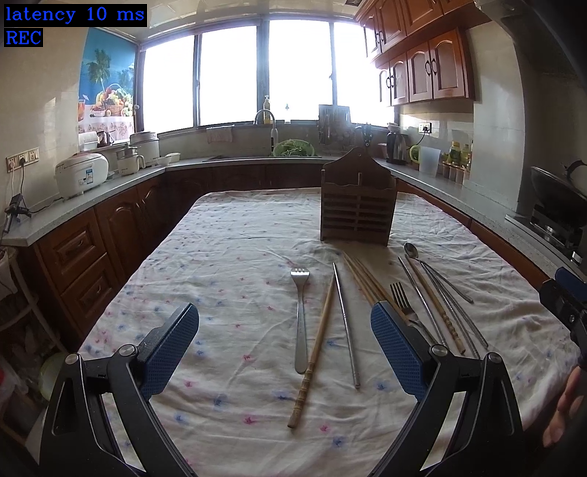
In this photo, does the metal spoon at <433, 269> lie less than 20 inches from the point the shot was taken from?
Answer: Yes.
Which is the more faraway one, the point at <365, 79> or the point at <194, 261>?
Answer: The point at <365, 79>.
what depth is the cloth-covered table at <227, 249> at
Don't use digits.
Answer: Sixteen inches.
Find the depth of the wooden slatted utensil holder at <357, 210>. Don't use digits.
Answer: Sixteen inches.
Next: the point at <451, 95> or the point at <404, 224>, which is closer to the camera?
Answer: The point at <404, 224>.
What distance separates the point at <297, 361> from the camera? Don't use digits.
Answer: Eight inches.
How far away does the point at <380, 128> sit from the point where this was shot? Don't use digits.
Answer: Seventy-one inches.
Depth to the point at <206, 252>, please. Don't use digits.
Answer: Sixteen inches.
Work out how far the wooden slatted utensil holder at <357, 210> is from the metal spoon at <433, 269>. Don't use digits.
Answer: Seven inches.
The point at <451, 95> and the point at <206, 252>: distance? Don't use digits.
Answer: Fifty-two inches.
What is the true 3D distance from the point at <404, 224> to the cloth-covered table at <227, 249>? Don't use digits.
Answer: Seventeen inches.
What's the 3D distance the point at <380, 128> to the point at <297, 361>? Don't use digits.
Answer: Eighty-seven inches.
